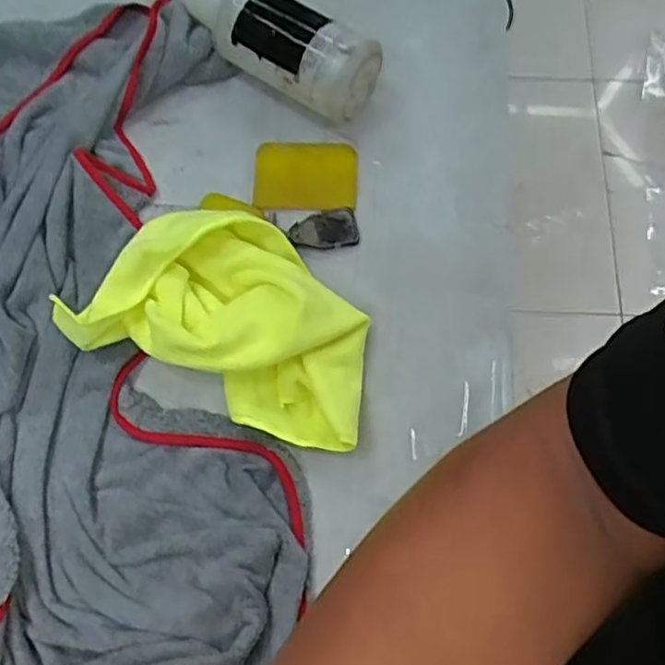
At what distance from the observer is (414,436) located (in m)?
0.591

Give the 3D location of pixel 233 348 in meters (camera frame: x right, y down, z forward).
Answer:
(-0.084, 0.013, 0.590)

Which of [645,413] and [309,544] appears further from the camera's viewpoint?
[309,544]

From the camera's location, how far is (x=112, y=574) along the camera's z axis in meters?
0.564

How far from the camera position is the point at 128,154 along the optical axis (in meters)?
0.708

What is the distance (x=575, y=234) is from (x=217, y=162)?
3.296 ft

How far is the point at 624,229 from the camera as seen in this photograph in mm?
1358

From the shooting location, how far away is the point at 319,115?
0.715m

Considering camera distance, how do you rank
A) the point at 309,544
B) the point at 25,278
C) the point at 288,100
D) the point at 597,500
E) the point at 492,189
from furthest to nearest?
the point at 492,189 → the point at 288,100 → the point at 25,278 → the point at 309,544 → the point at 597,500

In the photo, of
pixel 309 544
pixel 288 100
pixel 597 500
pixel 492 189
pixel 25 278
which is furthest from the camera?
pixel 492 189

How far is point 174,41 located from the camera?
0.745 metres

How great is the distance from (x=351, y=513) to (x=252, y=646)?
12.5cm

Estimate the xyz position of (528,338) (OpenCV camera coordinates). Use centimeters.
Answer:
(37.4, 1.1, 132.0)

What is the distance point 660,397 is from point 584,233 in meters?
1.302

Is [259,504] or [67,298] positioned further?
[67,298]

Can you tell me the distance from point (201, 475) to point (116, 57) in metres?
0.475

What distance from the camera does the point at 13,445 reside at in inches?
23.63

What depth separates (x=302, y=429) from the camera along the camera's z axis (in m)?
0.597

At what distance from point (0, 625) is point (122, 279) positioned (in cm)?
29.1

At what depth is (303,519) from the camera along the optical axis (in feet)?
1.886

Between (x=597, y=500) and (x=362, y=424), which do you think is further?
(x=362, y=424)

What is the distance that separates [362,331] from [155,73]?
0.372m

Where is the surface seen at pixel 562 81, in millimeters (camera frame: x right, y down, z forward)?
(517, -564, 1554)
